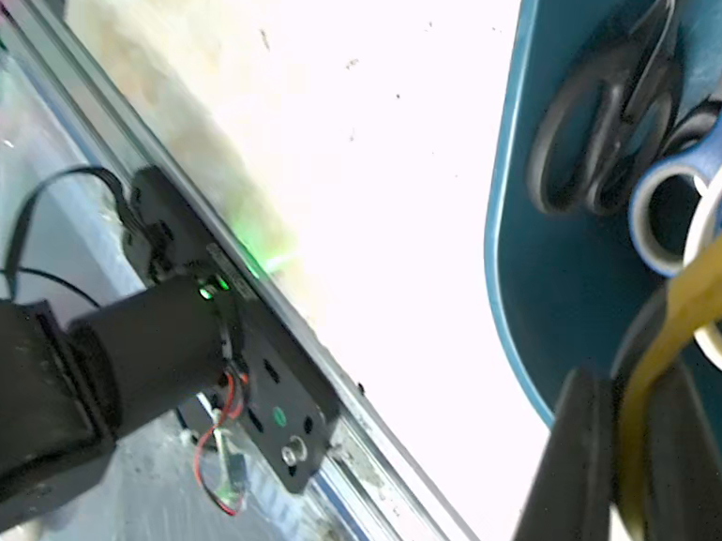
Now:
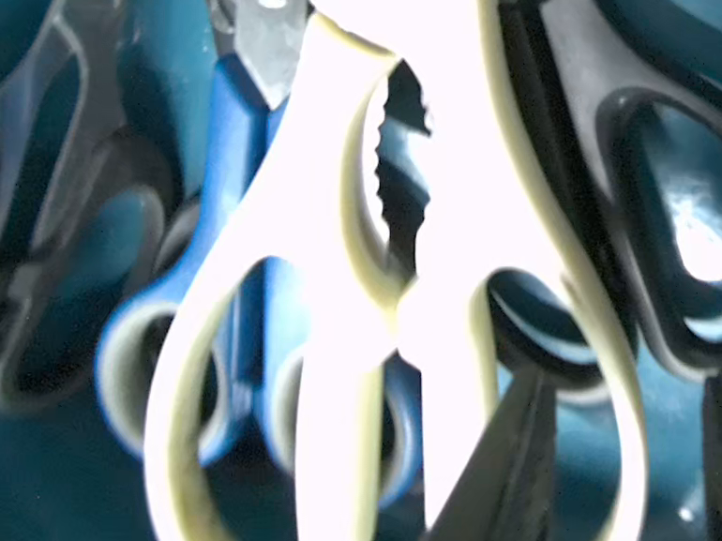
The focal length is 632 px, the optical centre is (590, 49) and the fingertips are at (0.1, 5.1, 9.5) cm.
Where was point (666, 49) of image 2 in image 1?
out of view
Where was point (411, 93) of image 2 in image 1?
out of view
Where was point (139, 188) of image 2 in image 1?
[666, 96]
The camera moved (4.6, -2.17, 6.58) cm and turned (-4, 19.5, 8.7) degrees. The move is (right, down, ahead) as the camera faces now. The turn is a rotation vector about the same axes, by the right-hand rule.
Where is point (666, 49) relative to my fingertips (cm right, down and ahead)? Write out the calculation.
Same point in image 1: out of view, so can't triangulate
Depth: about 10.9 cm
Right of the camera = (x - centre x) * depth / focal length = (666 - 590) * 10.9 / 632 = 1.3 cm
Down from the camera = (y - centre y) * depth / focal length = (49 - 49) * 10.9 / 632 = 0.0 cm
From the fingertips = (right, down, depth) - fingertips = (1.3, 0.0, 10.9) - (0.1, 5.1, 9.5) = (1.2, -5.1, 1.4) cm
If I closed now, would that point be between the fingertips? no
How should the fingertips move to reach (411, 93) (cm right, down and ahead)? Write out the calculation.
Same point in image 1: out of view, so can't triangulate
Depth: about 10.9 cm
Right of the camera = (x - centre x) * depth / focal length = (411 - 590) * 10.9 / 632 = -3.1 cm
Down from the camera = (y - centre y) * depth / focal length = (93 - 49) * 10.9 / 632 = 0.8 cm
From the fingertips = (right, down, depth) - fingertips = (-3.1, 0.8, 10.9) - (0.1, 5.1, 9.5) = (-3.2, -4.3, 1.4) cm
If I closed now, would that point be between the fingertips? no
